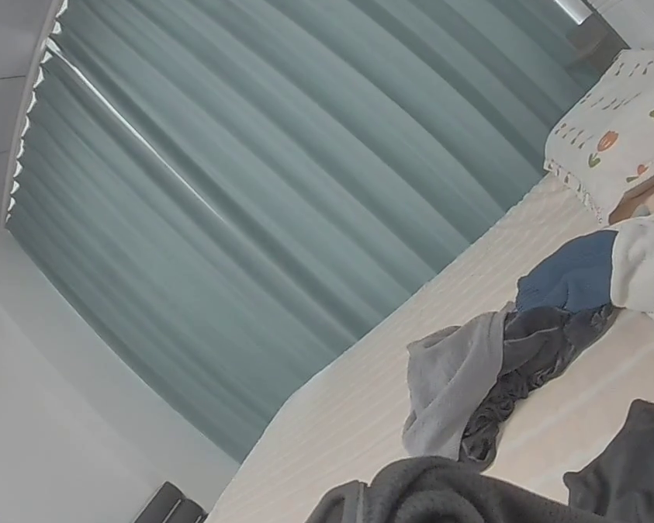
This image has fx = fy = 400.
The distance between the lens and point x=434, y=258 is 5.6 ft.
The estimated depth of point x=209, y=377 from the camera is 8.4 ft.
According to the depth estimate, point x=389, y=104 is 5.1 ft from the camera.
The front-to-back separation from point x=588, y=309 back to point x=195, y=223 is 5.5 ft.
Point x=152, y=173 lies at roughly 6.9 ft from the camera.
